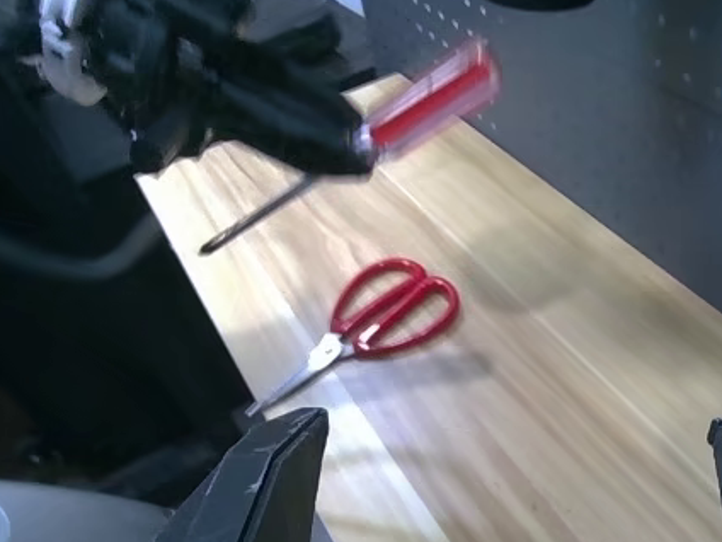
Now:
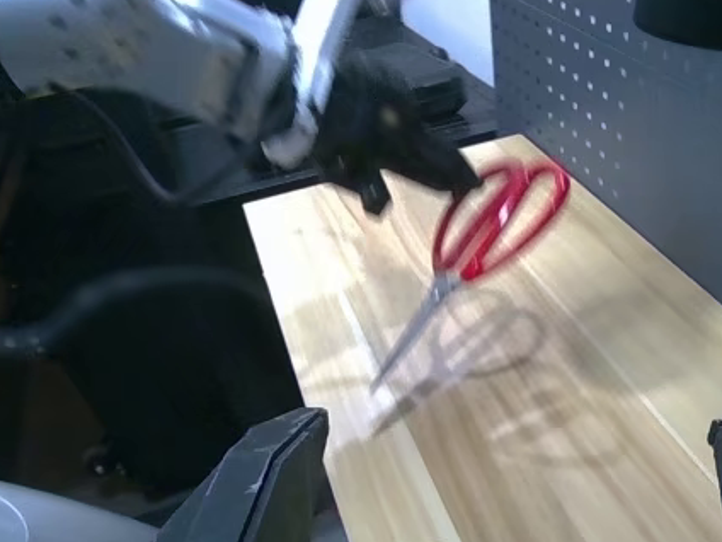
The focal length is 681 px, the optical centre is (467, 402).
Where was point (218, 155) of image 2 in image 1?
[97, 125]
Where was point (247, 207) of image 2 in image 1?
[142, 181]
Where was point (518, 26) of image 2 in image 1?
out of view
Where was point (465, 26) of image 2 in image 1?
out of view
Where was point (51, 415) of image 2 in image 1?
out of view
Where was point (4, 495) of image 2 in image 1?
out of view
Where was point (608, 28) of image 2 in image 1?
out of view
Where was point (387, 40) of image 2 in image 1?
out of view
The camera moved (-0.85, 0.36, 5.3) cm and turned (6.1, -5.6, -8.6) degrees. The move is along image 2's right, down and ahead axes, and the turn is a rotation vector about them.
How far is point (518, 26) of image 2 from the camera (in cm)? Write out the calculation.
In image 1: out of view, so can't triangulate
Estimated depth: about 63.0 cm
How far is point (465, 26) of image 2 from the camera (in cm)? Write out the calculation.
In image 1: out of view, so can't triangulate
Estimated depth: about 108.9 cm
